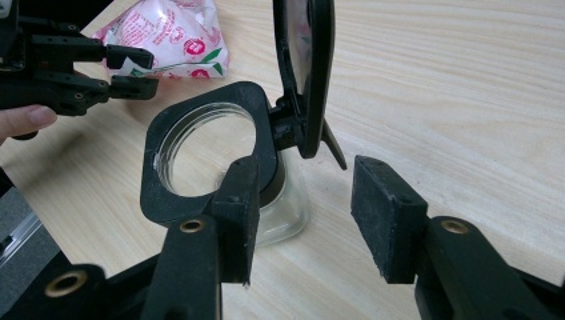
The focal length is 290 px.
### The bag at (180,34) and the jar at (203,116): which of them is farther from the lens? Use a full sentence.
Depth comparison of the bag at (180,34) and the jar at (203,116): the farther is the bag.

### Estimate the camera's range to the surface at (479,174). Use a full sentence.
In this image, the depth of the surface at (479,174) is roughly 18.4 centimetres.

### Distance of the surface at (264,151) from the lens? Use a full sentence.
From the viewpoint of this photo, the surface at (264,151) is 13.8 centimetres away.

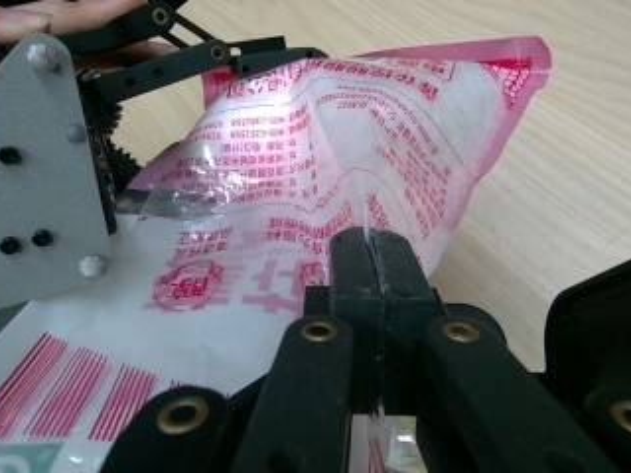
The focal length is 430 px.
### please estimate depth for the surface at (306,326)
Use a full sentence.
Looking through the camera, the surface at (306,326) is about 7.3 centimetres away.

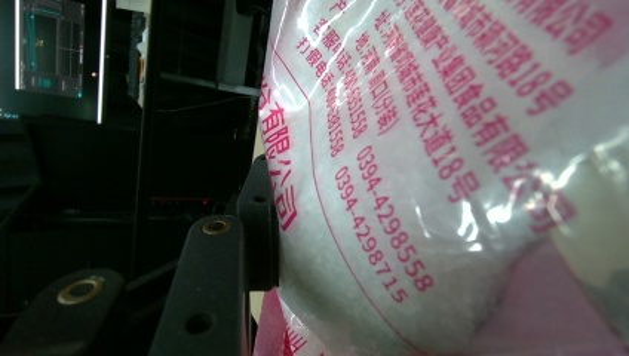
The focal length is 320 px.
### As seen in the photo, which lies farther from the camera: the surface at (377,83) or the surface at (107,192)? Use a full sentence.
Between the surface at (377,83) and the surface at (107,192), the more distant from the lens is the surface at (107,192).

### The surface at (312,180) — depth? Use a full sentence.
From the lens, the surface at (312,180) is about 7.3 centimetres away.

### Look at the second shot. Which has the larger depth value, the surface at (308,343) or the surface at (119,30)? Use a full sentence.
Between the surface at (119,30) and the surface at (308,343), the one that lies farther from the camera is the surface at (119,30).

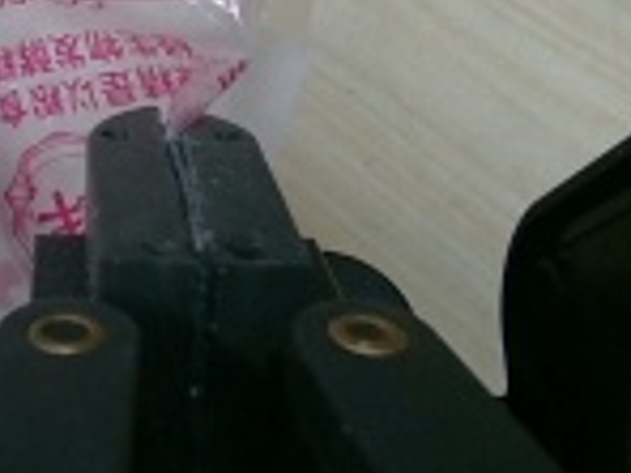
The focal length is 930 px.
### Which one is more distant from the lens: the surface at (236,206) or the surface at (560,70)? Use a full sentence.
Comparing how far the surface at (236,206) and the surface at (560,70) are from the camera, the farther is the surface at (560,70).

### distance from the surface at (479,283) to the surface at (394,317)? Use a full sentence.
The surface at (479,283) and the surface at (394,317) are 17.5 centimetres apart.

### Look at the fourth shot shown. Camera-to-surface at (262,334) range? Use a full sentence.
The surface at (262,334) sits 8.3 centimetres from the camera.

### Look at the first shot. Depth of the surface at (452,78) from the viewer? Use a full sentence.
The scene depth at the surface at (452,78) is 22.1 centimetres.

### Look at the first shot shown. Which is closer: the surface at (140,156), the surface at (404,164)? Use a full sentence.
Between the surface at (140,156) and the surface at (404,164), the one more in the foreground is the surface at (404,164).

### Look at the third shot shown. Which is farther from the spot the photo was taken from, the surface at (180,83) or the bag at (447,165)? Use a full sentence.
Between the surface at (180,83) and the bag at (447,165), the more distant from the lens is the surface at (180,83).

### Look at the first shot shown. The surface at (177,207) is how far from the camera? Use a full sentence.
The estimated depth of the surface at (177,207) from the camera is 13.6 centimetres.

